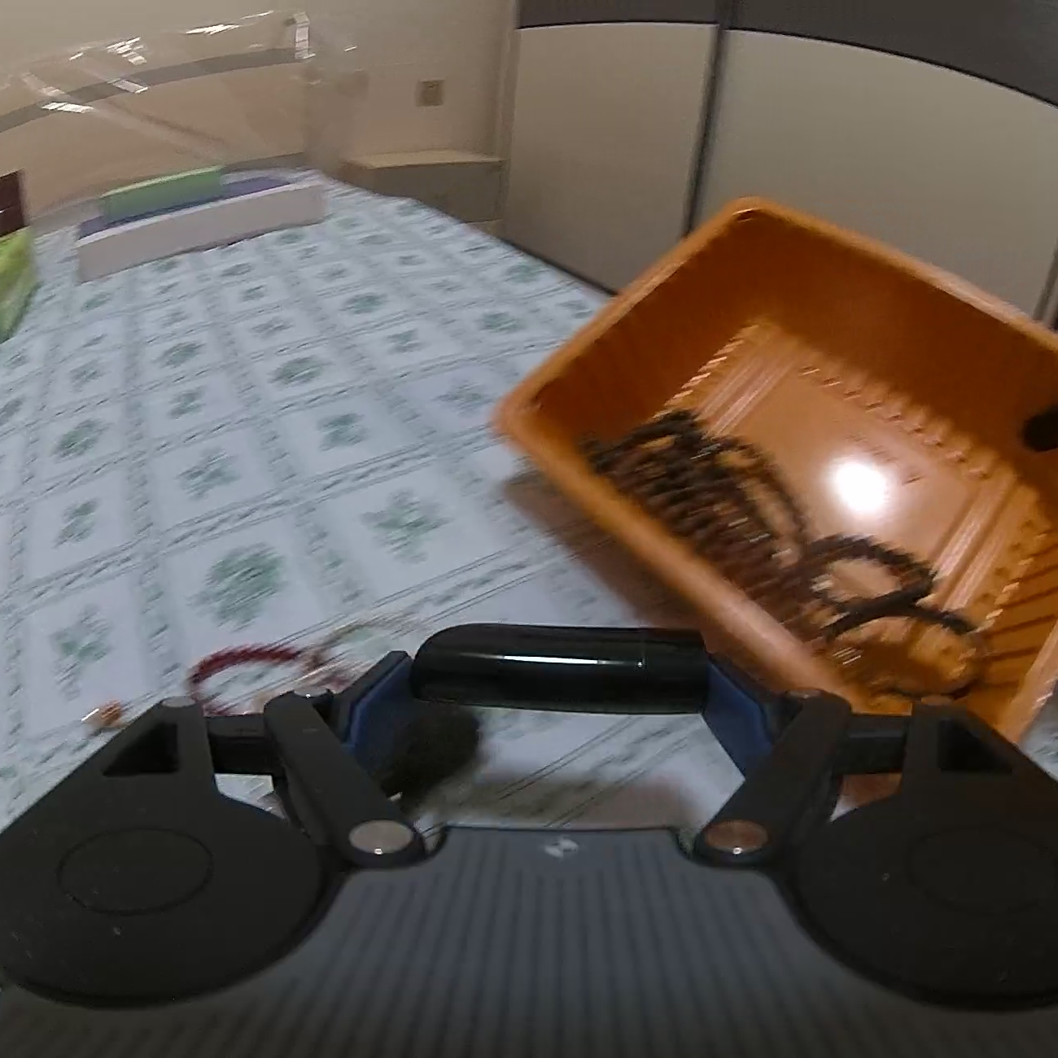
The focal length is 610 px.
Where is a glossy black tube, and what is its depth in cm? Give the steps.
Position in the image: (561, 666)
Opposite edges: (411, 665), (710, 673)
Span in the image = √((710 − 411)² + (673 − 665)²) = 299 px
Actual span ≈ 7.1 cm
Depth = focal length × actual span ÷ span in the image = 610 × 7.1 ÷ 299 = 14.5 cm
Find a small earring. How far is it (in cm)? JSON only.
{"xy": [109, 714], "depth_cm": 18.3}
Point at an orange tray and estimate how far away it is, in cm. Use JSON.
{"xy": [820, 269], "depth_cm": 30.2}
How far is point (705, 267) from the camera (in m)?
0.31
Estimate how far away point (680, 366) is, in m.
0.33
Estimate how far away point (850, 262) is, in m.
0.28
